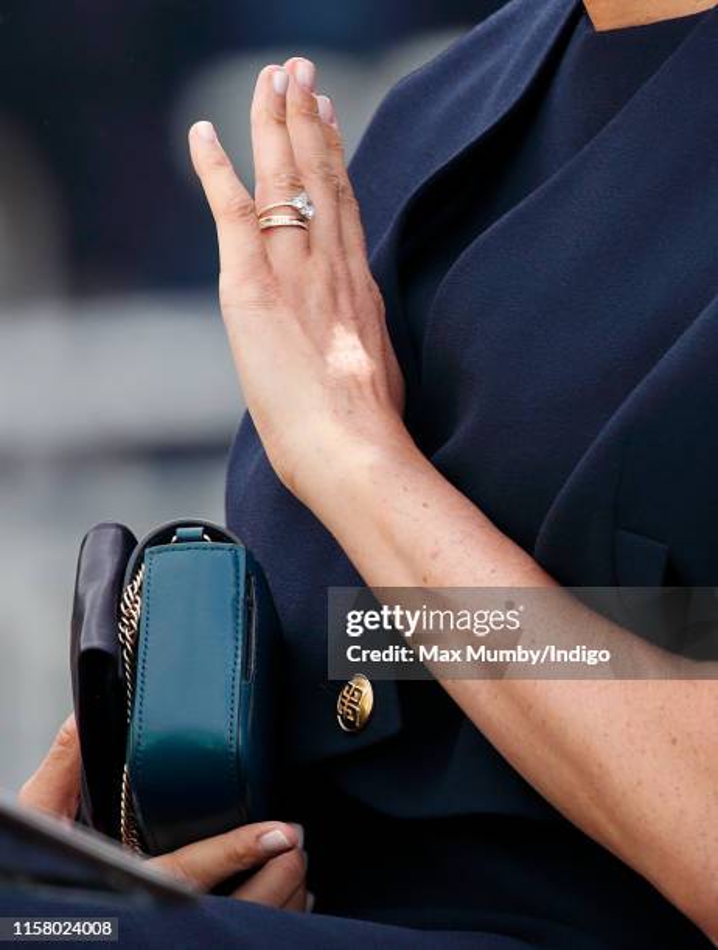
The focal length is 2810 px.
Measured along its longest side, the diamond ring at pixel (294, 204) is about 0.024 m.
